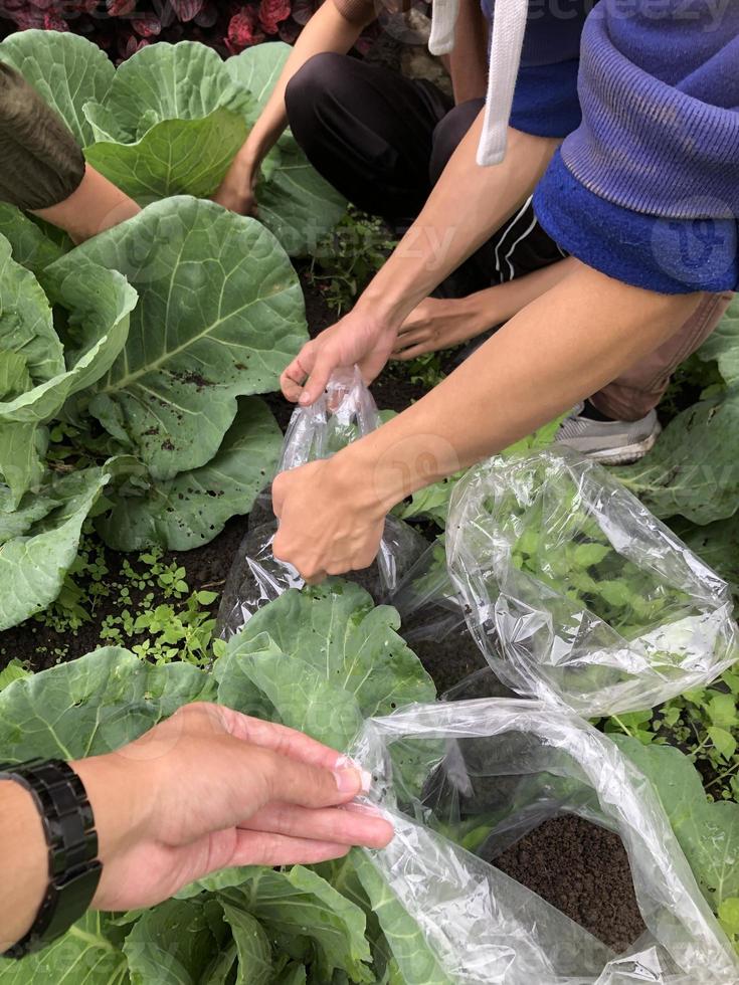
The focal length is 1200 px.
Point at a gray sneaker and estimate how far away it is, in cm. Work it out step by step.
Location: (609, 437)
Edge pixels: (557, 434), (656, 439)
Size in the image = sqrt((656 - 557)^2 + (439 - 434)^2) = 99 px
True size: about 11.8 cm
Depth = focal length * true size / size in the image = 1200 * 11.8 / 99 = 143.0 cm
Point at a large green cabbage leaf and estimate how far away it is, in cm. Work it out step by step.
Location: (192, 328)
Edge pixels: (162, 478), (216, 205)
Size in the image = sqrt((216 - 162)^2 + (478 - 205)^2) = 278 px
True size: about 31.5 cm
Depth = focal length * true size / size in the image = 1200 * 31.5 / 278 = 136.0 cm
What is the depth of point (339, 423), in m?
1.252
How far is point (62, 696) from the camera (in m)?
1.025
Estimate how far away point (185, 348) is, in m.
1.371
